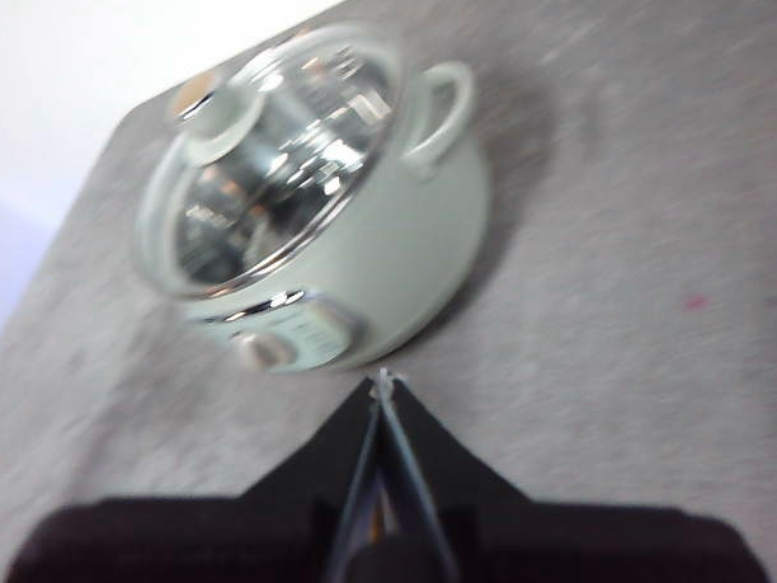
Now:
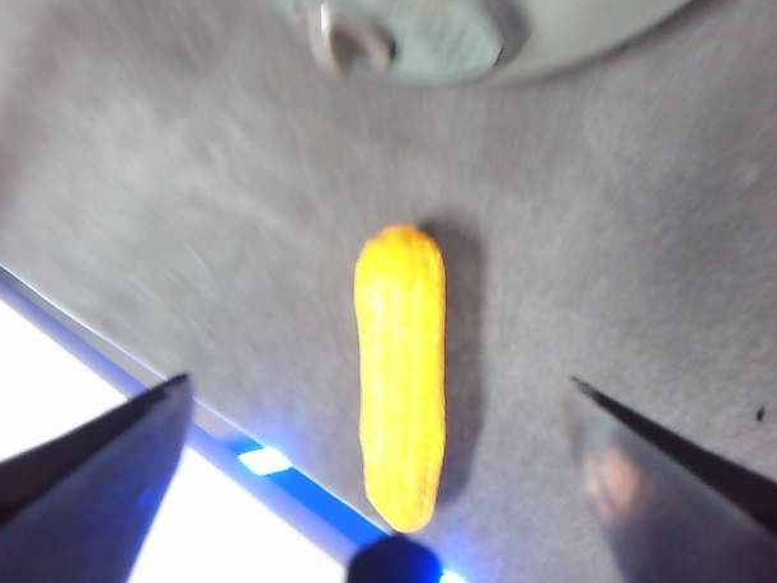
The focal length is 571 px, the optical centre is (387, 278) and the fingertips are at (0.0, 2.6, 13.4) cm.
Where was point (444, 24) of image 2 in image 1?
[313, 329]
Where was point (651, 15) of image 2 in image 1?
[438, 291]
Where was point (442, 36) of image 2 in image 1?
[316, 337]
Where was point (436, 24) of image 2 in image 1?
[309, 330]
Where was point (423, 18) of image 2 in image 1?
[299, 327]
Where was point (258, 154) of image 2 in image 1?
[241, 461]
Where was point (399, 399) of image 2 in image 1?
out of view
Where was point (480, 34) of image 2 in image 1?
[333, 331]
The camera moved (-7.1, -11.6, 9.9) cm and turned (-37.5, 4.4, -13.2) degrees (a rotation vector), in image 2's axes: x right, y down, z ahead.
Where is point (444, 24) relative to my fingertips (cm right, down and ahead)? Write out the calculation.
Same point in image 1: (313, 329)
Lens distortion: small
With the camera's turn undone = (313, 329) rotated by (37.5, -4.4, 13.2) degrees = (287, -114)
Disparity in x = 287 - 444 = -157 px
Pixels from centre = 287 - 387 = -100 px
Depth = (focal length · move right - pixels from centre · move ahead) / disparity = (571 · (-7.1) - (-100) · 9.9) / (-157) = (-4054.1 - (-990)) / (-157) = -3064.1 / (-157) = 19.5 cm
Right of the camera = (x - centre x) · depth / focal length = (444 - 387) · 19.5 / 571 = 1.9 cm
Down from the camera = (y - centre y) · depth / focal length = (24 - 278) · 19.5 / 571 = -8.7 cm
Offset = (right, down, depth) - fingertips = (1.9, -8.7, 19.5) - (0.0, 2.6, 13.4) = (1.9, -11.3, 6.1) cm
If I closed now, would that point be between the fingertips? no
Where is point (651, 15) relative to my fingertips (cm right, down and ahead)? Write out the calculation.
Same point in image 1: (438, 291)
Lens distortion: small
With the camera's turn undone = (438, 291) rotated by (37.5, -4.4, 13.2) degrees = (445, -125)
Disparity in x = 445 - 651 = -206 px
Pixels from centre = 445 - 387 = 58 px
Depth = (focal length · move right - pixels from centre · move ahead) / disparity = (571 · (-7.1) - 58 · 9.9) / (-206) = (-4054.1 - 574.2) / (-206) = -4628.3 / (-206) = 22.5 cm
Right of the camera = (x - centre x) · depth / focal length = (651 - 387) · 22.5 / 571 = 10.4 cm
Down from the camera = (y - centre y) · depth / focal length = (15 - 278) · 22.5 / 571 = -10.4 cm
Offset = (right, down, depth) - fingertips = (10.4, -10.4, 22.5) - (0.0, 2.6, 13.4) = (10.4, -13.0, 9.1) cm
If I closed now, would that point be between the fingertips? no
